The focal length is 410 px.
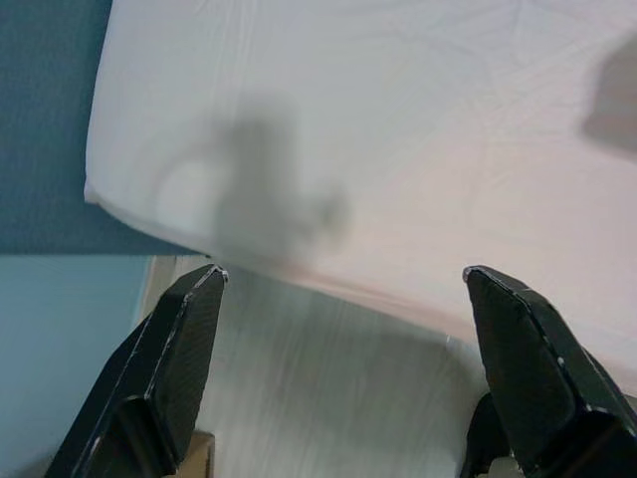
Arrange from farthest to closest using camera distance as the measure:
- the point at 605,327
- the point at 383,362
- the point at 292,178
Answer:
1. the point at 383,362
2. the point at 292,178
3. the point at 605,327

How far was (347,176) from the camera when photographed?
0.300 metres

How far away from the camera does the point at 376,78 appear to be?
0.298 m

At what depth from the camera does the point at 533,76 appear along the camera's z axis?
10.07 inches

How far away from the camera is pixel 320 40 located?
1.046 ft

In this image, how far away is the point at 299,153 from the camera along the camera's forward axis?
317 mm

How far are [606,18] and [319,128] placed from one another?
0.631 feet

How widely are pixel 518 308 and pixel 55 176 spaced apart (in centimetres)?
38.2

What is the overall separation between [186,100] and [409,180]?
0.217 meters

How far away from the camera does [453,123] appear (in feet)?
0.893

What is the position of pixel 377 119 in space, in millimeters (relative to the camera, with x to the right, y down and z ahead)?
(41, -85, 294)

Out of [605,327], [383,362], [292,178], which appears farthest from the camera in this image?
[383,362]

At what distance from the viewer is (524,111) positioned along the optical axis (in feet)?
0.839

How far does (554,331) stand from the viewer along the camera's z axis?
0.077 m

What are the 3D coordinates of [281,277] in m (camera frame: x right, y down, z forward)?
(-0.033, 0.032, 0.330)

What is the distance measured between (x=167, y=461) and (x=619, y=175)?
265 mm

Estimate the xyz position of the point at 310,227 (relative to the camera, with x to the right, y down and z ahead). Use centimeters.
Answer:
(-0.9, -0.7, 30.9)

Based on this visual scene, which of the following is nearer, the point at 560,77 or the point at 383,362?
the point at 560,77

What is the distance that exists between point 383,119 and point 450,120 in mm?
47

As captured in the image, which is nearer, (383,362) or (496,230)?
(496,230)

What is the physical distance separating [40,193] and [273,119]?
0.205 m

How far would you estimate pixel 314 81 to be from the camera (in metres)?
0.317
